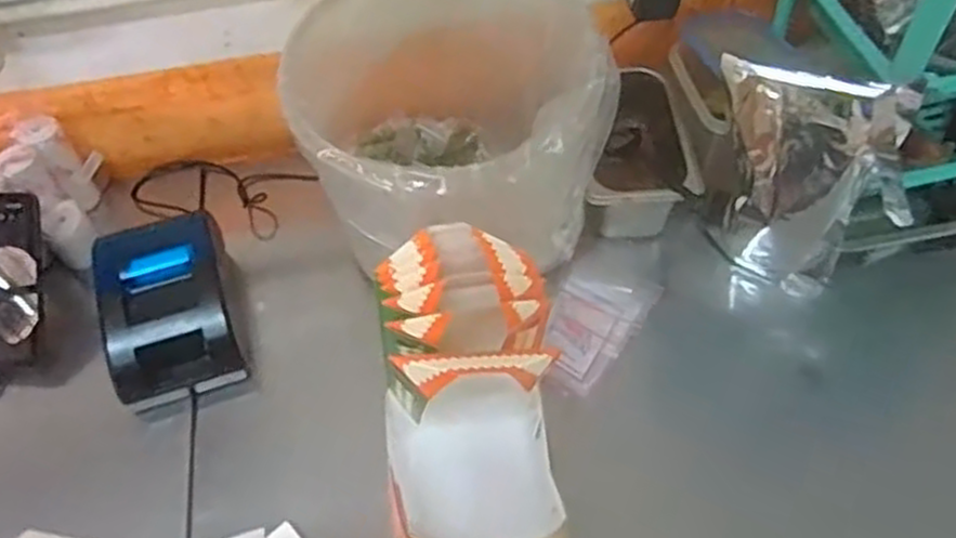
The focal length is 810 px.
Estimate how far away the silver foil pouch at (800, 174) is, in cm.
72.0
